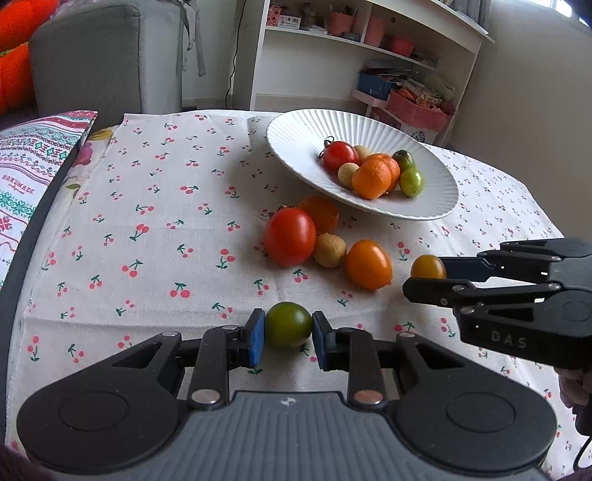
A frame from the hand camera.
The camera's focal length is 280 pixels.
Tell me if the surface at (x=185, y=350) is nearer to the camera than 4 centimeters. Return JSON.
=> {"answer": false}
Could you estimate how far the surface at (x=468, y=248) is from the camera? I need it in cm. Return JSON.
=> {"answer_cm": 26.0}
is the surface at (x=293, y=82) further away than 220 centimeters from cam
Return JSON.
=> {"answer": false}
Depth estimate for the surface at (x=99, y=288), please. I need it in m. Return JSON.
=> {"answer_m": 0.163}
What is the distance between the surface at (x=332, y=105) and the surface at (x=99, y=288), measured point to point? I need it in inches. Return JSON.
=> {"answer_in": 57.1}
